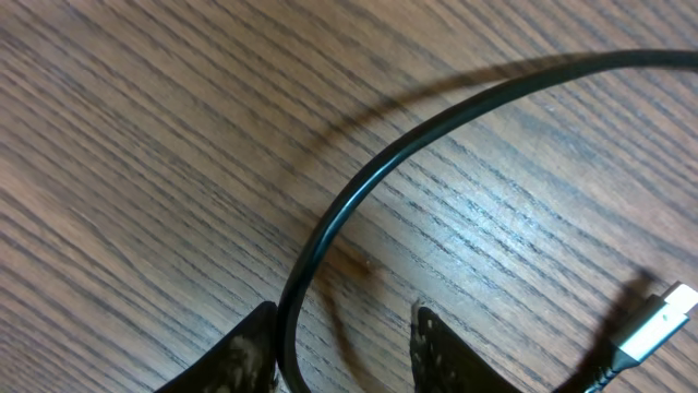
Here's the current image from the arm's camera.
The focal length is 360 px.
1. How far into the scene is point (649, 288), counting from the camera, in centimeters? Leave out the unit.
12.1
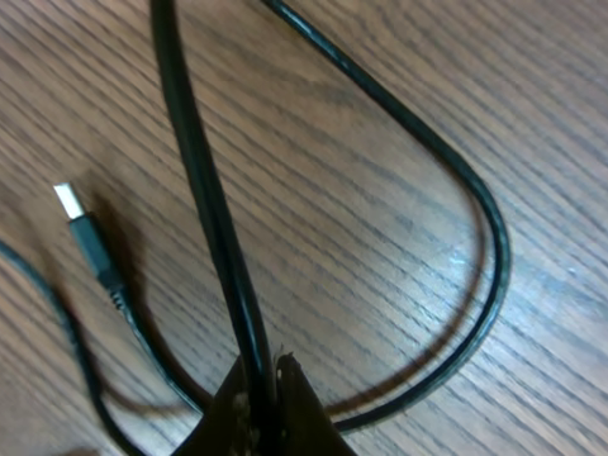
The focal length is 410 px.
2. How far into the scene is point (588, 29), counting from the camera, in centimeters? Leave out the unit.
13.7
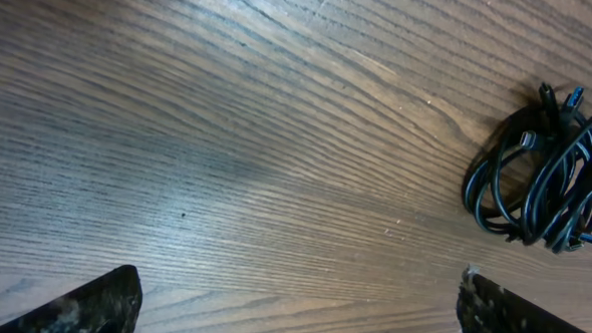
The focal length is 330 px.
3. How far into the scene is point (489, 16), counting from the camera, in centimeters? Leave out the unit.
17.6
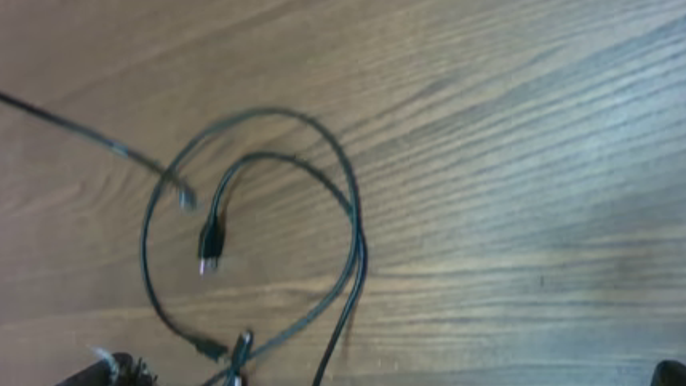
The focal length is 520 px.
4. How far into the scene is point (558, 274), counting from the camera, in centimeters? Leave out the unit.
30.4
